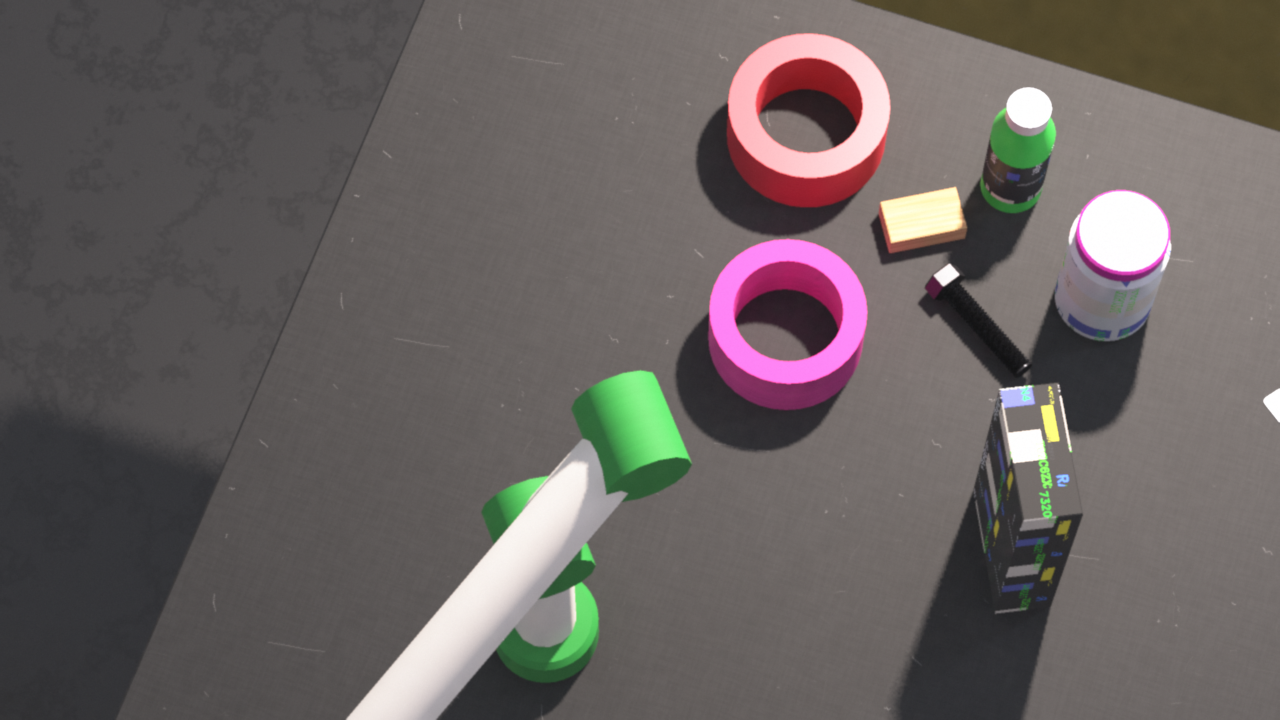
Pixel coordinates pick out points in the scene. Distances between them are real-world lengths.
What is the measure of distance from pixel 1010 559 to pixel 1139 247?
0.239m

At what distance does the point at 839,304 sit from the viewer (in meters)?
2.327

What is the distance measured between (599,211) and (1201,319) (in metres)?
0.432

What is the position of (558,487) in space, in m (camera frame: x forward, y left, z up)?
(1.986, 0.048, -0.075)

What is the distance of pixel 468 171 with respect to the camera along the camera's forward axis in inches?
94.66

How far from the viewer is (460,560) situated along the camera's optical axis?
2289mm

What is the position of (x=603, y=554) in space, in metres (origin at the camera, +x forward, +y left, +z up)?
(2.291, 0.025, -0.133)

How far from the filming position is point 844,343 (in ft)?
7.546

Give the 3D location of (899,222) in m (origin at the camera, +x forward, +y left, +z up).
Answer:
(2.368, -0.183, 0.097)

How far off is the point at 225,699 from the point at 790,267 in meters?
0.488

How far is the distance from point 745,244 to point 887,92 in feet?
0.482

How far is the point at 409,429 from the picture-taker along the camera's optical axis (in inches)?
91.61

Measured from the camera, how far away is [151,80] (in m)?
3.262

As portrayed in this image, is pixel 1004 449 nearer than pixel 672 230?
Yes

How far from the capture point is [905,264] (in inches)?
93.54

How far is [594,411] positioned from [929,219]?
47.0 cm

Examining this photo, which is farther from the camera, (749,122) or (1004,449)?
(749,122)

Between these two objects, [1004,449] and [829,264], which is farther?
[829,264]

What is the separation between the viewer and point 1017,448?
2127 mm

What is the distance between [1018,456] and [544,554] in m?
0.332

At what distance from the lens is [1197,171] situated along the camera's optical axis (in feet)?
7.889
